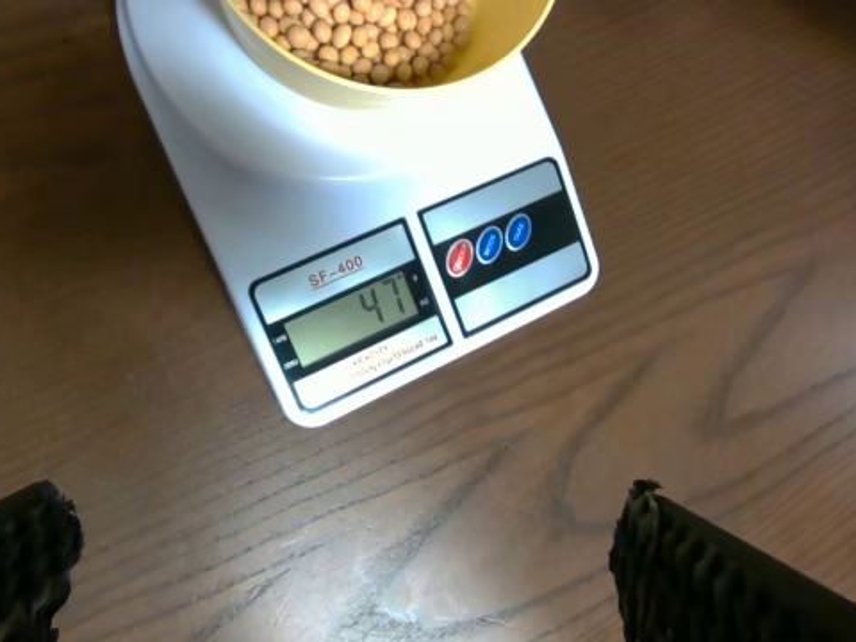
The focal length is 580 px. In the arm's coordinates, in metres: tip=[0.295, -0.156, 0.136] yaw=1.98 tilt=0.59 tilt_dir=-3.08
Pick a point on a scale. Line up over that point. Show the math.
Scale: at (389, 216)
Where the gripper would land: (270, 435)
Offset right in the image ≈ 0.042 m
Offset up in the image ≈ 0.087 m
Image right, in the arm's axes = (cos(yaw), sin(yaw)) = (cos(1.98), sin(1.98)) = (-0.398, 0.917)
Image up, in the arm's axes = (-sin(yaw), cos(yaw)) = (-0.917, -0.398)
Move = offset right · image right + offset up · image up = 0.042 · (-0.398, 0.917) + 0.087 · (-0.917, -0.398) = (-0.096, 0.004) m
Target = tip + move = (0.295, -0.156) + (-0.096, 0.004) = (0.199, -0.152) m
Distance to move = √((-0.096)² + 0.004²) = 0.096 m
Lined up before moving (within 0.02 m)? 0.096 ≥ 0.02, so no
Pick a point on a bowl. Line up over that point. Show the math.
Bowl: at (318, 86)
Where the gripper would land: (270, 435)
Offset right in the image ≈ 0.005 m
Offset up in the image ≈ 0.110 m
Image right, in the arm's axes = (cos(yaw), sin(yaw)) = (cos(1.98), sin(1.98)) = (-0.398, 0.917)
Image up, in the arm's axes = (-sin(yaw), cos(yaw)) = (-0.917, -0.398)
Move = offset right · image right + offset up · image up = 0.005 · (-0.398, 0.917) + 0.110 · (-0.917, -0.398) = (-0.103, -0.039) m
Target = tip + move = (0.295, -0.156) + (-0.103, -0.039) = (0.192, -0.195) m
Distance to move = √((-0.103)² + (-0.039)²) = 0.110 m
Lined up before moving (within 0.02 m)? 0.110 ≥ 0.02, so no
